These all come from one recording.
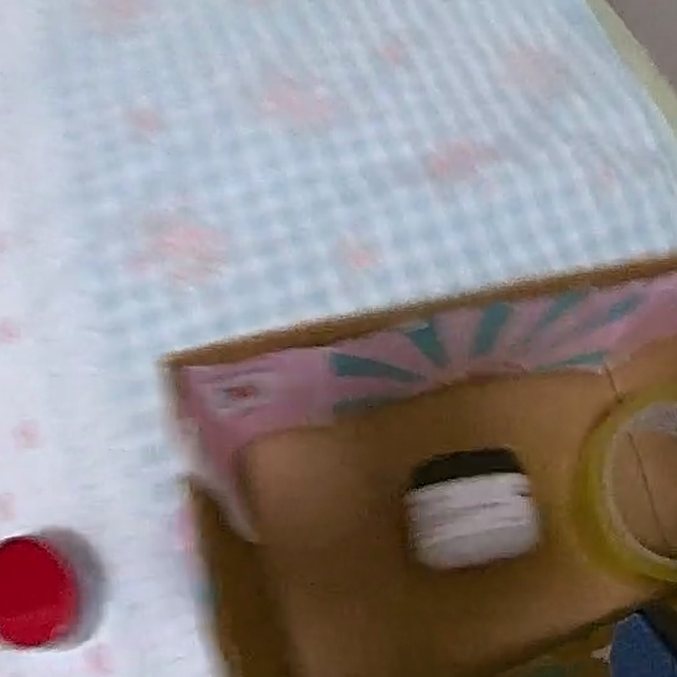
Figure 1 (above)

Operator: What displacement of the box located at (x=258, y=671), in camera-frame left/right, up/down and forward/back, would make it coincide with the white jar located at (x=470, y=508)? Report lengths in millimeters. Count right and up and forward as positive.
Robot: (91, 59, 38)
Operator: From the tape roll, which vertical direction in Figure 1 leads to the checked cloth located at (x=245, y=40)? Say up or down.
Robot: up
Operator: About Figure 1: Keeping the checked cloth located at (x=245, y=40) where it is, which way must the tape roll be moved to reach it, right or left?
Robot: left
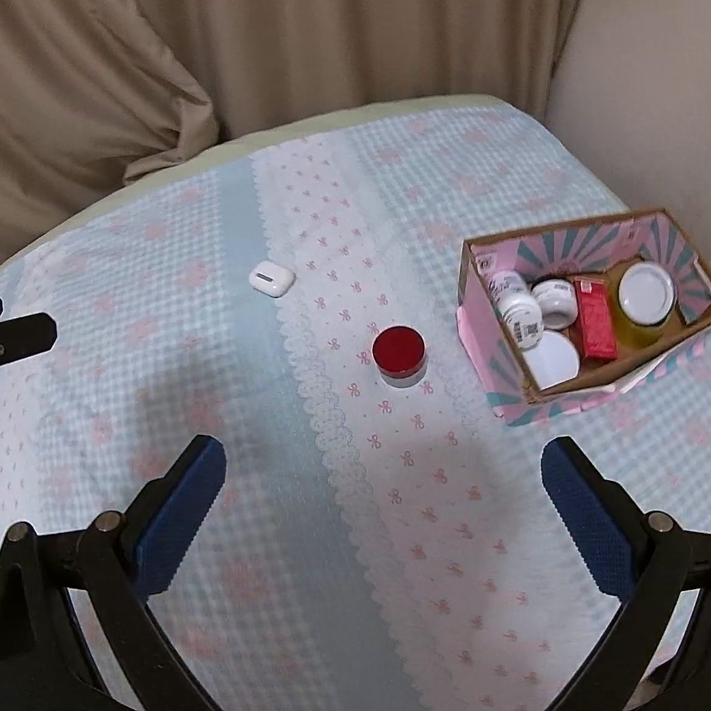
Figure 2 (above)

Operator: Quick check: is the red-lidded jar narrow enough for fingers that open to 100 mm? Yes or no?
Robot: yes
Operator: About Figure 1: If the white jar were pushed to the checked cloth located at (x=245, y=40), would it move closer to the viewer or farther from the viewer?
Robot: farther
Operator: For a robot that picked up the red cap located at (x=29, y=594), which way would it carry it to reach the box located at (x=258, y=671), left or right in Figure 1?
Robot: right
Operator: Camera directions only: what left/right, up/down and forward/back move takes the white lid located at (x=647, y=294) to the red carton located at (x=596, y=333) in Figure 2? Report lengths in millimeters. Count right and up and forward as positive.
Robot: (-66, -43, 16)
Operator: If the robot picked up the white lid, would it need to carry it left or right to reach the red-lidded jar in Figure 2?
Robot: left
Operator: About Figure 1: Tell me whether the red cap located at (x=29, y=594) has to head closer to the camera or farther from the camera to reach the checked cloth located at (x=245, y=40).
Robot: farther
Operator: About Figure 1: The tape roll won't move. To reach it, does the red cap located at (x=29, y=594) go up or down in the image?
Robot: up
